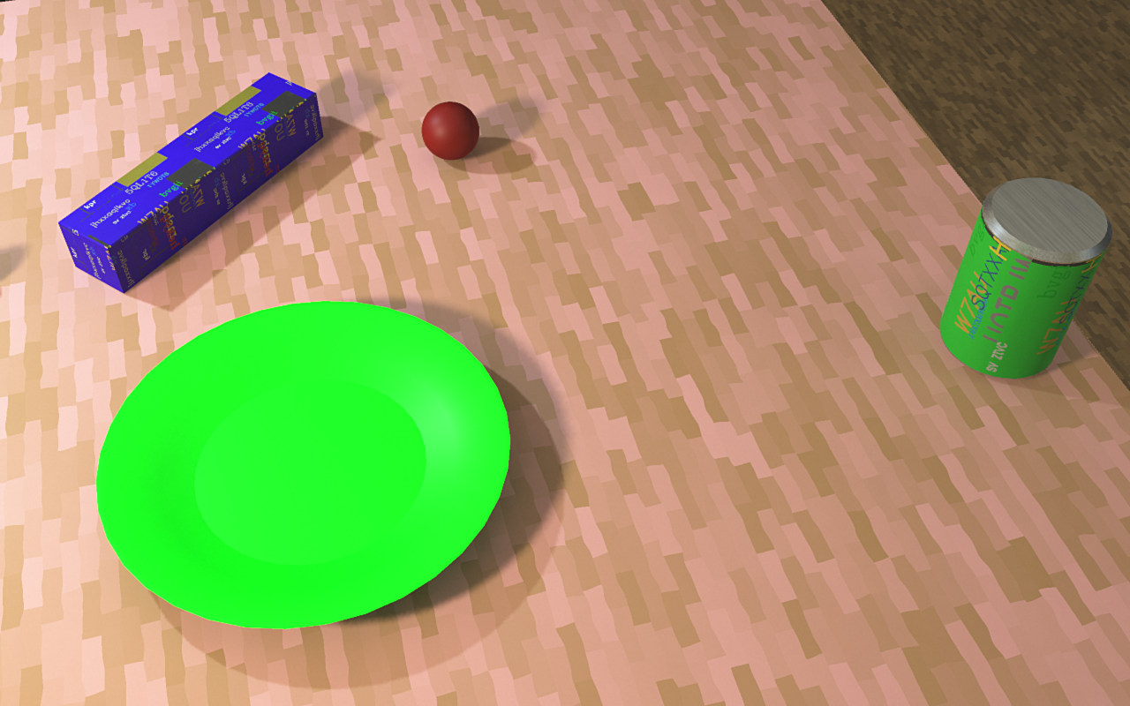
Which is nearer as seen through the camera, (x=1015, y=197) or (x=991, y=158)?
(x=1015, y=197)

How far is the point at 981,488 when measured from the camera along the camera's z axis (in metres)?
0.700

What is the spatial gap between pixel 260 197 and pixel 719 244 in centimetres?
33.2

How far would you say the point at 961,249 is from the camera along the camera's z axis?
0.838 m

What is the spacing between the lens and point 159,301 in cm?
79.0

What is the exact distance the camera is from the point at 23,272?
806 millimetres

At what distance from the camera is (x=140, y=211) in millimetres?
787

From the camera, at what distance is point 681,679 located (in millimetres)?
616

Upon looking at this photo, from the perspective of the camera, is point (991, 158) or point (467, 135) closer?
point (467, 135)

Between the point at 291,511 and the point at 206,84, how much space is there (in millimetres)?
432

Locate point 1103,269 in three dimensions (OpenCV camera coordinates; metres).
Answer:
(0.944, -0.146, 2.086)

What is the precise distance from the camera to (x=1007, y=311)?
2.337 feet

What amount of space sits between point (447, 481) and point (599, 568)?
0.334ft

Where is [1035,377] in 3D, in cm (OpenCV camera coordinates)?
(30.0, 1.5, 75.9)

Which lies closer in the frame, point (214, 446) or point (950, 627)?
point (950, 627)

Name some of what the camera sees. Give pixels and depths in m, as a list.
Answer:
- plate (303,464): 0.698 m
- ball (450,131): 0.862 m

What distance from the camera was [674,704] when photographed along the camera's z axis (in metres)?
0.607

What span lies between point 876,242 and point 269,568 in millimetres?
469
